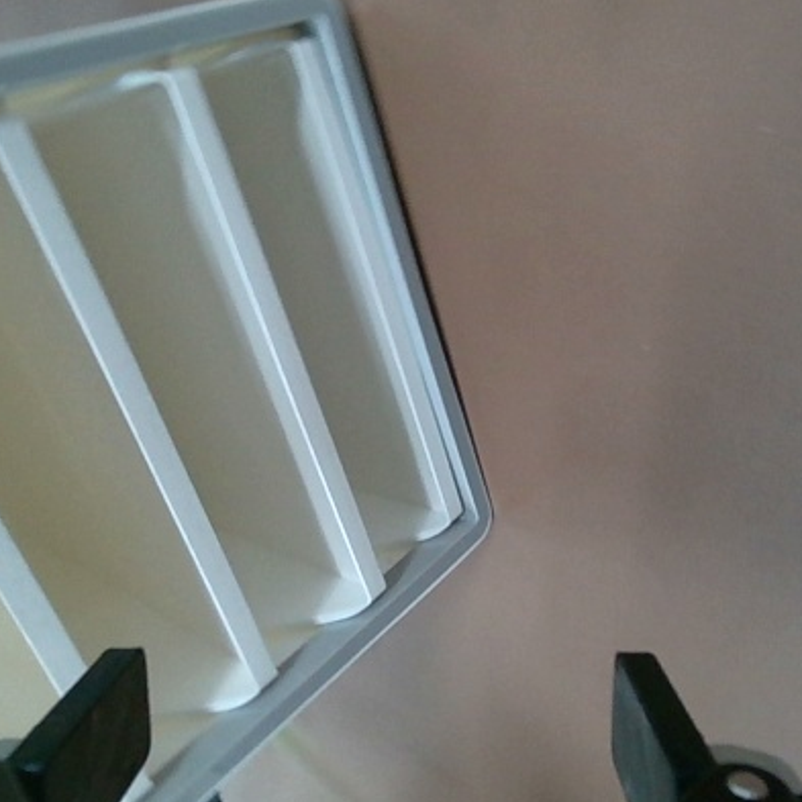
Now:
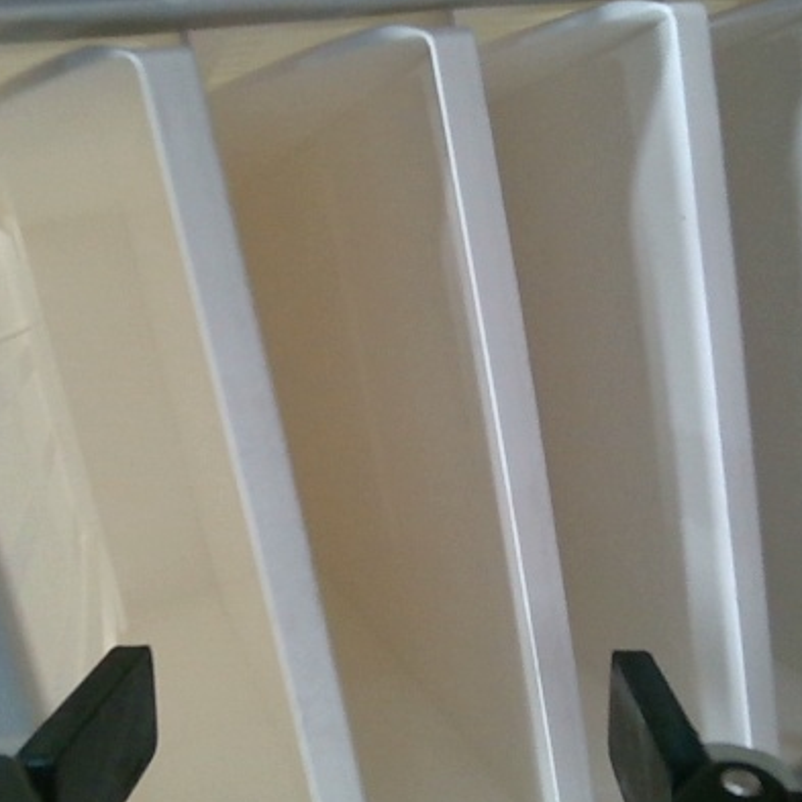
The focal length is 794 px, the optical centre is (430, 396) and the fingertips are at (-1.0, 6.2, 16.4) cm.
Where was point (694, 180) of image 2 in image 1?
[217, 193]
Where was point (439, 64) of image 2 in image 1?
[2, 147]
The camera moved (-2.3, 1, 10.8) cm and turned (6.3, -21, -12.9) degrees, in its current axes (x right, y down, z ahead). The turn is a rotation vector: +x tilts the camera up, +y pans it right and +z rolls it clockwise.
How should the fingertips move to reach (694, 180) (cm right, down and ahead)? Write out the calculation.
Same point in image 1: (217, 193)
Lens distortion: small
Without the rotation = (217, 193) rotated by (-6.3, 21, 12.9) degrees = (551, 279)
Disparity in x = 551 − 694 = -143 px
Pixels from centre = 551 − 430 = 121 px
Depth = (focal length × move right − pixels from centre × move ahead) ÷ disparity = (794 × (-2.3) − 121 × 10.8) ÷ (-143) = (-1826.2 − 1306.8) ÷ (-143) = -3133 ÷ (-143) = 21.9 cm
Right of the camera = (x − centre x) × depth ÷ focal length = (694 − 430) × 21.9 ÷ 794 = 7.3 cm
Down from the camera = (y − centre y) × depth ÷ focal length = (180 − 396) × 21.9 ÷ 794 = -6.0 cm
Offset = (right, down, depth) − fingertips = (7.3, -6.0, 21.9) − (-1.0, 6.2, 16.4) = (8.3, -12.2, 5.5) cm
Would the fingertips close on that exact spot? no
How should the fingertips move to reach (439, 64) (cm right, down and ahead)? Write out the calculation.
Same point in image 1: (2, 147)
Lens distortion: small
Without the rotation = (2, 147) rotated by (-6.3, 21, 12.9) degrees = (379, 213)
Disparity in y = 213 − 64 = 149 px
Pixels from centre = 213 − 396 = -183 px
Depth = (focal length × move down − pixels from centre × move ahead) ÷ disparity = (794 × 1 − (-183) × 10.8) ÷ 149 = (794 − (-1976.4)) ÷ 149 = 2770.4 ÷ 149 = 18.6 cm
Right of the camera = (x − centre x) × depth ÷ focal length = (439 − 430) × 18.6 ÷ 794 = 0.2 cm
Down from the camera = (y − centre y) × depth ÷ focal length = (64 − 396) × 18.6 ÷ 794 = -7.8 cm
Offset = (right, down, depth) − fingertips = (0.2, -7.8, 18.6) − (-1.0, 6.2, 16.4) = (1.2, -14.0, 2.2) cm
Would the fingertips close on that exact spot? no
